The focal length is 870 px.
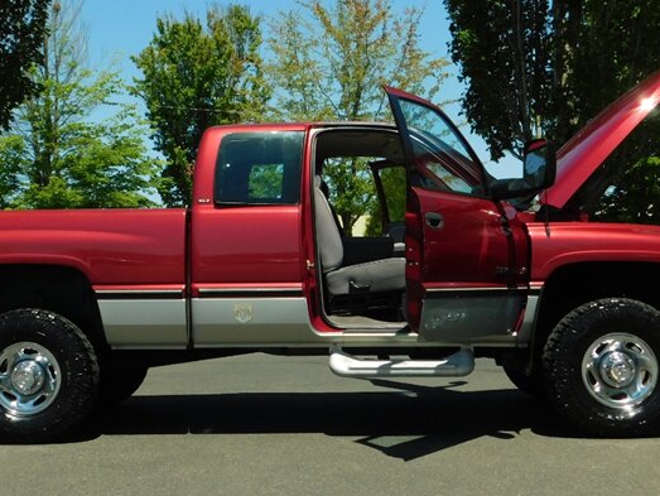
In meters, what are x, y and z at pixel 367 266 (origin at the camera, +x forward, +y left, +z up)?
(6.44, -0.28, -0.14)

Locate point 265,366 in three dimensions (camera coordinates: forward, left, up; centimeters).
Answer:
(1054, 78, -144)

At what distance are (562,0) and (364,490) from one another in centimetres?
1682

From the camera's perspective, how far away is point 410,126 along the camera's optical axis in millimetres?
5574

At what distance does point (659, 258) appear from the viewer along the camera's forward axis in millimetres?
5852

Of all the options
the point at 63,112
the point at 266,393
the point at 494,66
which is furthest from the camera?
the point at 63,112

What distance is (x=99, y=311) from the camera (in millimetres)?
5792

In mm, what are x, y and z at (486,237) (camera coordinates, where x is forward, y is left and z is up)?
(5676, -1000, 64)

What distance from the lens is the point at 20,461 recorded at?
5274 millimetres

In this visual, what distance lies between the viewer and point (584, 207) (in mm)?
8182

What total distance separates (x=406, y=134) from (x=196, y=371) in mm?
5527

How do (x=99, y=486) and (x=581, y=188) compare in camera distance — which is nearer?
(x=99, y=486)

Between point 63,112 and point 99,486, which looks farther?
point 63,112

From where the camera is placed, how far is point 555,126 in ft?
65.9

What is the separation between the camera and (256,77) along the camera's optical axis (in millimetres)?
27315

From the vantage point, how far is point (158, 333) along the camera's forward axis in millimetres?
5771

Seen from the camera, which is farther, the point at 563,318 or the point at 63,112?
the point at 63,112

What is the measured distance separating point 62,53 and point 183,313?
24634 millimetres

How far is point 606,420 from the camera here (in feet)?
18.8

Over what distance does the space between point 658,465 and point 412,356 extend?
170 centimetres

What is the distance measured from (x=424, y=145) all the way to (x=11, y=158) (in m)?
23.3

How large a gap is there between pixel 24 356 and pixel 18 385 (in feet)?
0.65

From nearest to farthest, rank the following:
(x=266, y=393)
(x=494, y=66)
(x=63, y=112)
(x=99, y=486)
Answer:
1. (x=99, y=486)
2. (x=266, y=393)
3. (x=494, y=66)
4. (x=63, y=112)
